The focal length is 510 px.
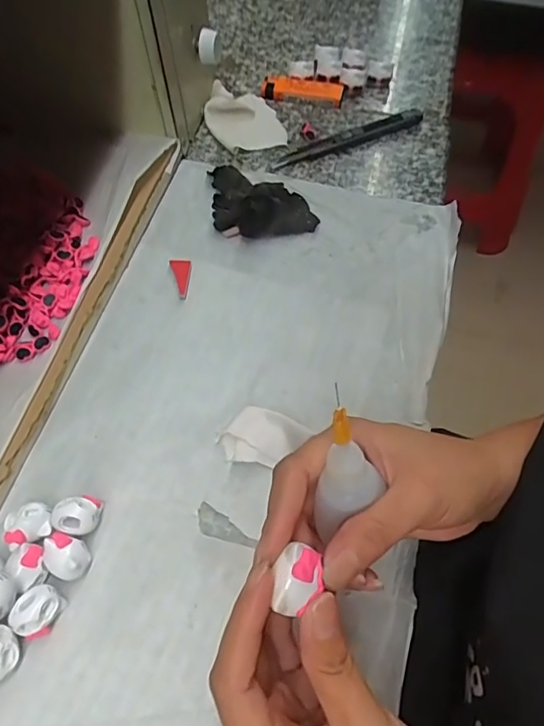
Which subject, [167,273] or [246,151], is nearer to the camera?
[167,273]

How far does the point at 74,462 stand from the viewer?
0.318m

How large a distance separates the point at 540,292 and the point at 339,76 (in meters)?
1.180

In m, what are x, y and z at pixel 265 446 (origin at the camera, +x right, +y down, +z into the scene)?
(-0.004, 0.051, 0.311)

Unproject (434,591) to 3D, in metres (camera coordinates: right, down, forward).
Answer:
(0.104, 0.145, 0.327)

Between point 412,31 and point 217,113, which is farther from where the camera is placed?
point 412,31

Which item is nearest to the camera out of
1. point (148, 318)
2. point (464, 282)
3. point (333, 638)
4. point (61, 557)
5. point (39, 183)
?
point (333, 638)

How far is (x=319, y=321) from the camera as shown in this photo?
0.371 m

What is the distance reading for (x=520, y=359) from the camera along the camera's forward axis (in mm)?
1253

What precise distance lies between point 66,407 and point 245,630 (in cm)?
21.8

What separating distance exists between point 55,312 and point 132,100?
0.622 feet

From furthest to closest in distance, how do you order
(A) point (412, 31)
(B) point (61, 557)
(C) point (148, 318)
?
(A) point (412, 31), (C) point (148, 318), (B) point (61, 557)

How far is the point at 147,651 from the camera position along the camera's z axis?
0.876 ft

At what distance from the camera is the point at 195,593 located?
0.280 m

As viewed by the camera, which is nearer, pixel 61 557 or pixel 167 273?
pixel 61 557

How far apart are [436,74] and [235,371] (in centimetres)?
39.7

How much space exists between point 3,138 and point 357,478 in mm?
426

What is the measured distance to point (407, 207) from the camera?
0.424 m

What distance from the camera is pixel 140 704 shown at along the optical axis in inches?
10.09

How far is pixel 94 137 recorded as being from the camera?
16.99 inches

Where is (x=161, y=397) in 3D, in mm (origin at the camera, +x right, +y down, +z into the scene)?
(-72, 23, 336)

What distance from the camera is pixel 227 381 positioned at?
0.342 m

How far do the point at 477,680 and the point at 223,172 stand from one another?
38.5 centimetres
